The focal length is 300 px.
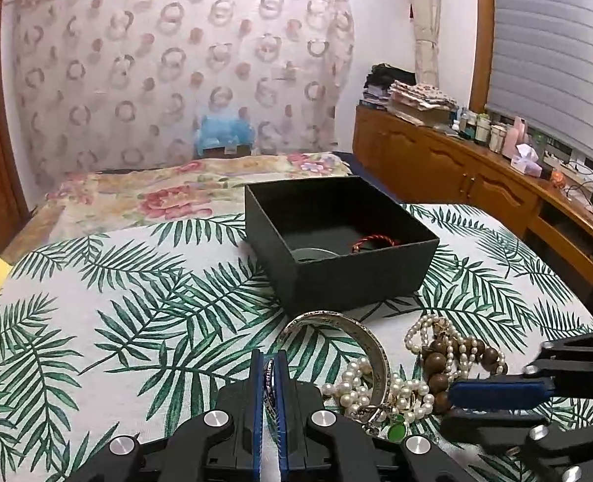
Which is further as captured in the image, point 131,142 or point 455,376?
point 131,142

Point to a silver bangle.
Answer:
[338,337]

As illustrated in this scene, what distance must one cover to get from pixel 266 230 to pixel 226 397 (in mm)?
156

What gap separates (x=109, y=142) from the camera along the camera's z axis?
5.464 feet

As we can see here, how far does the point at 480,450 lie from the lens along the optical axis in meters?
0.134

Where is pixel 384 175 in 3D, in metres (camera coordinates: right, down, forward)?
(0.606, -0.456, 1.991)

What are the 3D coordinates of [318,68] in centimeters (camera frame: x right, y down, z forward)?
(17.7, -121.9, 188.9)

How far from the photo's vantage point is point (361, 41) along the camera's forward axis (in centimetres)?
187.2

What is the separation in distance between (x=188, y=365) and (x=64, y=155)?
2.153m

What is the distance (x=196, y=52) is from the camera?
160.9cm

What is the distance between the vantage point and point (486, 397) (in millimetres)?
119

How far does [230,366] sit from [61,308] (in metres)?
0.163

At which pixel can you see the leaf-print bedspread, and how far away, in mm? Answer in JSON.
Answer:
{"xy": [81, 322], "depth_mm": 190}

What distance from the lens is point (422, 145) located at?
5.259 ft

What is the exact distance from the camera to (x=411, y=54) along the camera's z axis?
6.085 ft

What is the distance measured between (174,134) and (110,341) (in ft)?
6.409

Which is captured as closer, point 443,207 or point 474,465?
point 474,465

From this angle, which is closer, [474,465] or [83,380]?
[474,465]

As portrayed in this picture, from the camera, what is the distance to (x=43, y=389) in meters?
0.135
